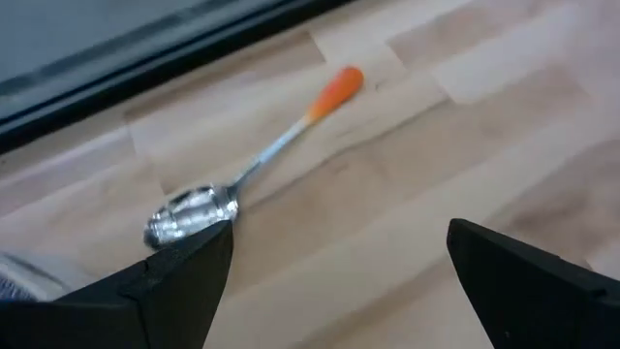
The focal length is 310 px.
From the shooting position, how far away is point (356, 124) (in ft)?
0.80

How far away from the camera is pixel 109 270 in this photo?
204 mm

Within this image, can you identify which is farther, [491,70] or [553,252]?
[491,70]

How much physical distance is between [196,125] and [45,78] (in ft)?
0.41

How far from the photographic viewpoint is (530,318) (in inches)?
2.81

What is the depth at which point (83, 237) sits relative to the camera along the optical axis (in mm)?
211

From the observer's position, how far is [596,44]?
0.27 m

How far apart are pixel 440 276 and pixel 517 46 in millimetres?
212

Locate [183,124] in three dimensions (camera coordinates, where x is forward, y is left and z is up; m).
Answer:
(0.239, 0.099, 0.040)

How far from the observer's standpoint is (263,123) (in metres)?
0.24

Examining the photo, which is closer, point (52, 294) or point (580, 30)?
point (52, 294)

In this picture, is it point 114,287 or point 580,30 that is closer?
point 114,287

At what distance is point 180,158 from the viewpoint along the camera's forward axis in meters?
0.23

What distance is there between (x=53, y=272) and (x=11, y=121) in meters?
0.12

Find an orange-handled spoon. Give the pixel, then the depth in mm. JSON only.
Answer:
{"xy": [262, 159], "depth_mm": 231}

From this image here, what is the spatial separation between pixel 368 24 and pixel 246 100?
13.0 cm

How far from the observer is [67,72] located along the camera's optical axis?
0.790ft

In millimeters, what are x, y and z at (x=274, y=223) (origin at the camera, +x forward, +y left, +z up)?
(218, 27, -32)
